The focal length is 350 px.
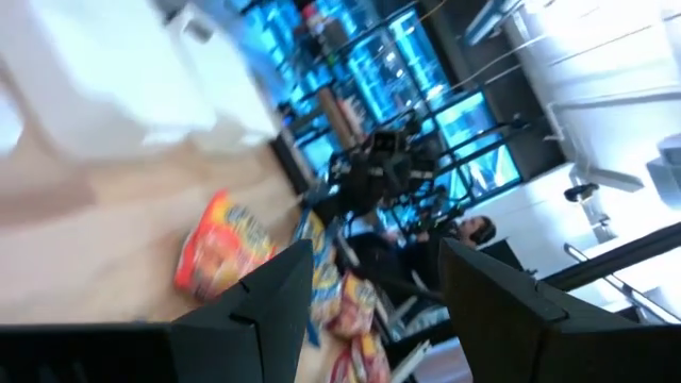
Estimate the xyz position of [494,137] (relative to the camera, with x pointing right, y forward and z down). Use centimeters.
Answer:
(168.3, 383.7, -63.6)

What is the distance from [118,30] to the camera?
35.1 cm

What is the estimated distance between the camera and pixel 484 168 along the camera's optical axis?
3886 millimetres

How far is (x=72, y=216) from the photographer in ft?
0.91

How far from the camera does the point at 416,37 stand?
3.57m

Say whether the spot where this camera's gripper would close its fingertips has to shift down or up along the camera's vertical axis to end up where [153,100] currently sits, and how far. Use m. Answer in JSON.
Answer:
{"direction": "up", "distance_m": 0.111}

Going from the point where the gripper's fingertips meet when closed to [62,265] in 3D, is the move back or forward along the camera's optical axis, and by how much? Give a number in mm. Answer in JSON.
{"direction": "forward", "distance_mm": 142}

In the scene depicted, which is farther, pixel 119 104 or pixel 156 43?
pixel 156 43

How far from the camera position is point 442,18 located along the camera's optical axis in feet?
11.90

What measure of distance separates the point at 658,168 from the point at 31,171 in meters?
3.81

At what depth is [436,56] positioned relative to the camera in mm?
3653

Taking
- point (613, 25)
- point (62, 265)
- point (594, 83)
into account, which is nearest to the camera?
point (62, 265)

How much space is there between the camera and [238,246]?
400 millimetres

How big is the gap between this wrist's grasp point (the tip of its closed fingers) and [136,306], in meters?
0.27

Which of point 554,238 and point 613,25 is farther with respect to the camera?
point 554,238

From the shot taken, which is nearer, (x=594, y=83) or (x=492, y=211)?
(x=594, y=83)

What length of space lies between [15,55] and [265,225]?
0.37 m

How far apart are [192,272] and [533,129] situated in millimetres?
4321

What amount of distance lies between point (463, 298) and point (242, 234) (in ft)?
1.18

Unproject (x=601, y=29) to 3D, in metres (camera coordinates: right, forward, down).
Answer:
(2.188, 2.882, -1.403)

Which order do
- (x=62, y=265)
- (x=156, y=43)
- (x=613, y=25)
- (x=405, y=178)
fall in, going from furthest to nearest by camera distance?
(x=613, y=25) > (x=405, y=178) > (x=156, y=43) > (x=62, y=265)

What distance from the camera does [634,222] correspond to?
353.9 cm

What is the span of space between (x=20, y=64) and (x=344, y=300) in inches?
20.82

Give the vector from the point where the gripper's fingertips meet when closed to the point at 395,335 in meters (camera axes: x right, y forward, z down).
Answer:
(0.112, 0.707, 0.317)

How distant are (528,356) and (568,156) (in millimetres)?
4669

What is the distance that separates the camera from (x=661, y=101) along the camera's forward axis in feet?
8.97

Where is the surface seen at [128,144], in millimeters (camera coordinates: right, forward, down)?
(-198, 313, -46)
